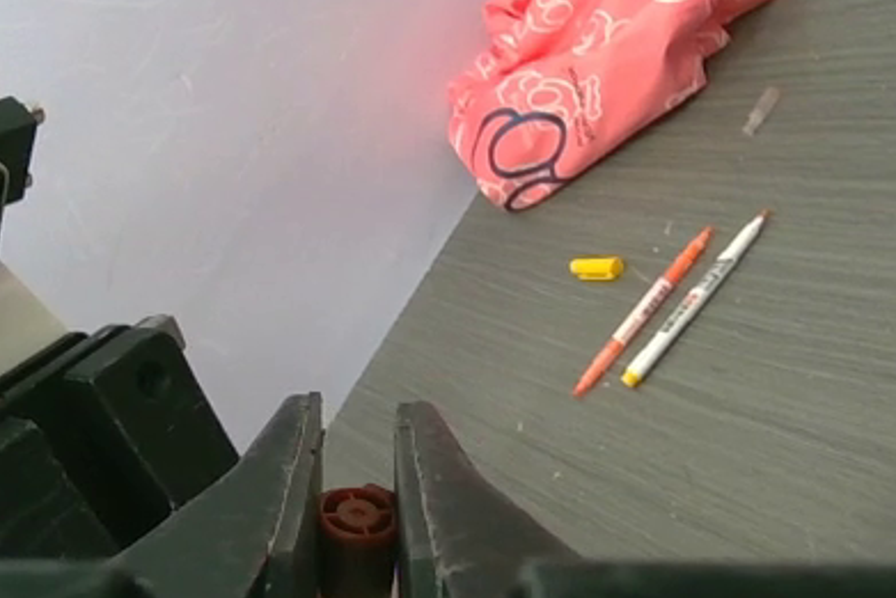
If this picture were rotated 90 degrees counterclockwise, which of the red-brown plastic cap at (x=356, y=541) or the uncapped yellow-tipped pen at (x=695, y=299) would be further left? The uncapped yellow-tipped pen.
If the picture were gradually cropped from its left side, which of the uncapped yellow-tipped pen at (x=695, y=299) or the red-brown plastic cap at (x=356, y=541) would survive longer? The uncapped yellow-tipped pen.
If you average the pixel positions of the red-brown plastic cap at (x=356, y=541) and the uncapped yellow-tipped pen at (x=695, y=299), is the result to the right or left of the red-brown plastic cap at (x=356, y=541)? Right.
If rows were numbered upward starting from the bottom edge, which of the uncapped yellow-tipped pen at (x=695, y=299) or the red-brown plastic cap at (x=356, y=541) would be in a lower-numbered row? The red-brown plastic cap.
